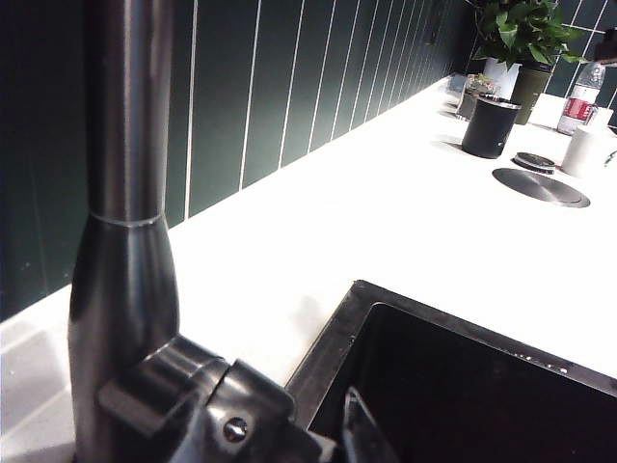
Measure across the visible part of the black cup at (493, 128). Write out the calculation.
True size ≈ 7.8 cm
Endpoints: (470, 120), (509, 134)
Size in pixels = √((509 - 470)² + (134 - 120)²) = 41 px
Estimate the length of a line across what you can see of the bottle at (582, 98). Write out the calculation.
True size ≈ 6.6 cm
Endpoints: (571, 94), (593, 103)
Size in pixels = √((593 - 571)² + (103 - 94)²) = 24 px
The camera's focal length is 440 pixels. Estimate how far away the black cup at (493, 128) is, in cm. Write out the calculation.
Distance from the camera = focal length × true size / size in pixels = 440 × 7.8 / 41 = 83.7 cm
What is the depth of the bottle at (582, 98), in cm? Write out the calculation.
Distance from the camera = focal length × true size / size in pixels = 440 × 6.6 / 24 = 121.0 cm
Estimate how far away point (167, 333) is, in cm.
17.2
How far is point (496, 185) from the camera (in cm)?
73.7
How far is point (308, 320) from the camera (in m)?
0.344
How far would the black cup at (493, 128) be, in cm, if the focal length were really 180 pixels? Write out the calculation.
Distance from the camera = focal length × true size / size in pixels = 180 × 7.8 / 41 = 34.2 cm
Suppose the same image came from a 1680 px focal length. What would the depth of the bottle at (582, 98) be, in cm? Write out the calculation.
Distance from the camera = focal length × true size / size in pixels = 1680 × 6.6 / 24 = 462.0 cm
